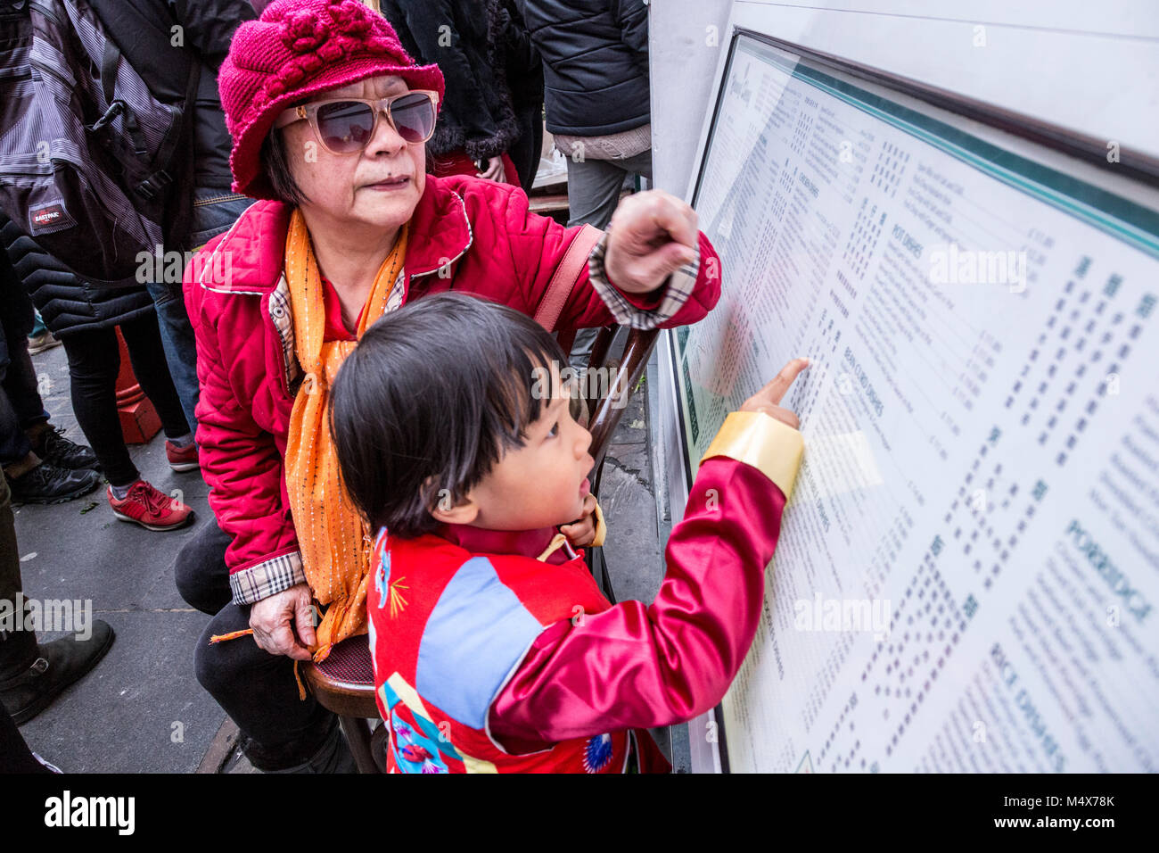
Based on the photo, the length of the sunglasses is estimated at 18cm.
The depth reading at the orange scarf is 111cm.
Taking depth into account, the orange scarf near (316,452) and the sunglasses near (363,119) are 39cm apart.
